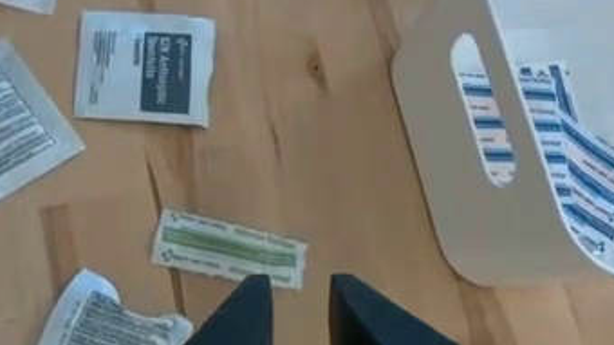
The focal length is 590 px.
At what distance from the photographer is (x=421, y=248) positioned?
0.261 m

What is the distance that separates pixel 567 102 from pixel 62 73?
240mm

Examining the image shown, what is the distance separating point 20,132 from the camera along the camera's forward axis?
21.9 centimetres

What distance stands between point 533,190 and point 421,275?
2.89 inches

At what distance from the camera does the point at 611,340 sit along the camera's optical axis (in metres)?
0.277

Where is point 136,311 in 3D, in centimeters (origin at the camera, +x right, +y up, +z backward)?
(-6.4, -5.2, -21.4)

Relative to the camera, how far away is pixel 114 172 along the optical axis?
22.9 cm

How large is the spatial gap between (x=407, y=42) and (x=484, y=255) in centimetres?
9.9

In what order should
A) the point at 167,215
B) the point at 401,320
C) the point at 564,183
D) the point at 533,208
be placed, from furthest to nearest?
1. the point at 564,183
2. the point at 167,215
3. the point at 533,208
4. the point at 401,320

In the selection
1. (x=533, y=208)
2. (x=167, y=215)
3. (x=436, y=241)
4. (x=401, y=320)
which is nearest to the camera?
(x=401, y=320)

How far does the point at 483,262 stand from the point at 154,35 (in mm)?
165

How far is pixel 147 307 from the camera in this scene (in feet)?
0.709

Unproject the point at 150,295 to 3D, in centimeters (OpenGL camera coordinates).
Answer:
(-6.0, -4.7, -21.8)

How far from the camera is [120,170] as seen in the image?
0.230m

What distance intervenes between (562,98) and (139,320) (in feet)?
0.750

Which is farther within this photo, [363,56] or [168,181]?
[363,56]

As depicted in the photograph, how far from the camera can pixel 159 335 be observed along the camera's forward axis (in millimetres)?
210

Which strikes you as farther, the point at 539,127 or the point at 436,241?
the point at 539,127

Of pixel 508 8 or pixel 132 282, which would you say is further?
pixel 508 8

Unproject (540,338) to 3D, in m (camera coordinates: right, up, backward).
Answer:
(0.103, -0.074, -0.266)

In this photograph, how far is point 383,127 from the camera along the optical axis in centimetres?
27.5

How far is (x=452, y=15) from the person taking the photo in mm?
229

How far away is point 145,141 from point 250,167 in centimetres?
4.4
